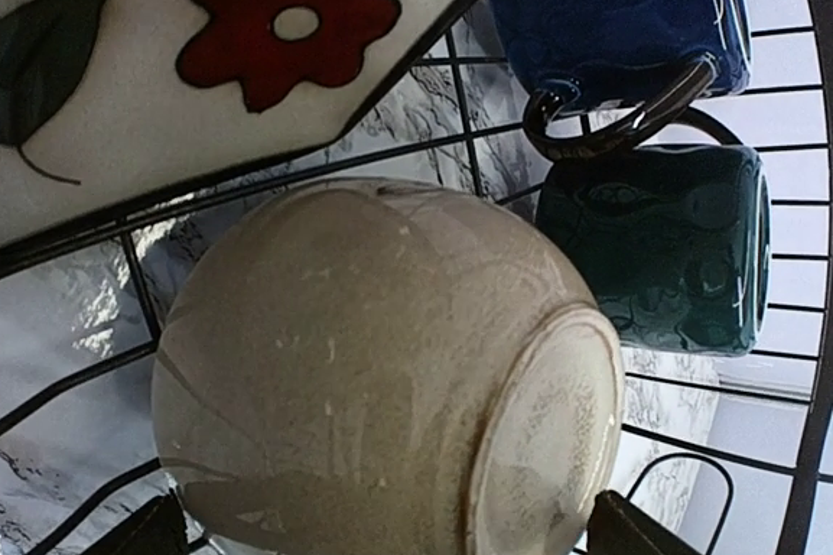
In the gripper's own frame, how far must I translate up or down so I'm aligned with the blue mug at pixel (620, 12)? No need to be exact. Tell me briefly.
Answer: The gripper should go 110 mm up.
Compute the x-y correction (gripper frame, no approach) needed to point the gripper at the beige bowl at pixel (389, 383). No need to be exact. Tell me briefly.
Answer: Jog 0 mm to the right and 43 mm up.
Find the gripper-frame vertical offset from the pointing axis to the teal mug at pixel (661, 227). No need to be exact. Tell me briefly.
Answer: The teal mug at pixel (661, 227) is 40 mm up.
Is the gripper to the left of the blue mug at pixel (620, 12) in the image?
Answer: yep
